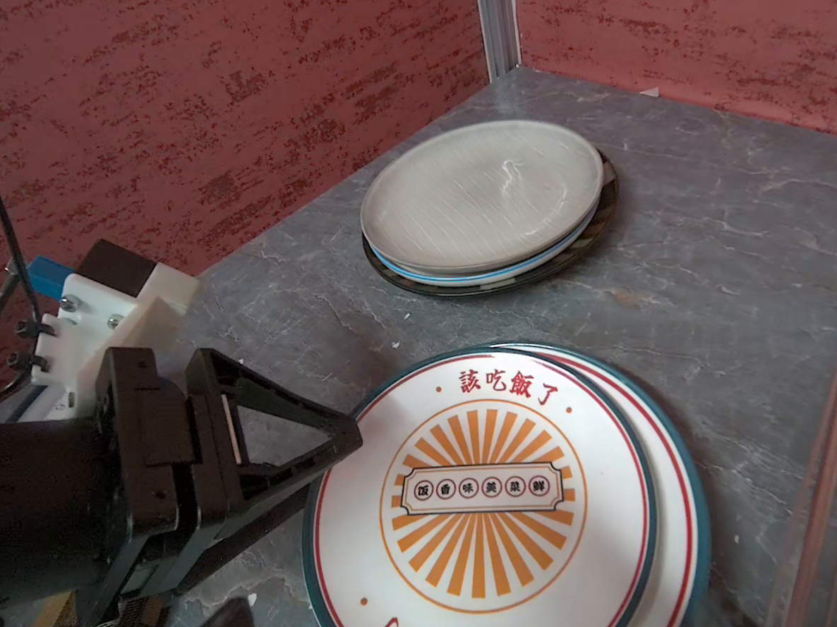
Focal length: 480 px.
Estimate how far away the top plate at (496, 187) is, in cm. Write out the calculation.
Physical span ≈ 20.3 cm
Edge pixels: (362, 226), (602, 168)
Apparent span = √((602 - 362)² + (226 - 168)²) = 247 px
Depth = focal length × physical span / apparent span = 480 × 20.3 / 247 = 39.4 cm
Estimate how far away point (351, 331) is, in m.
0.392
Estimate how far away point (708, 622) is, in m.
0.089
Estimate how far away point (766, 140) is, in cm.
42.8
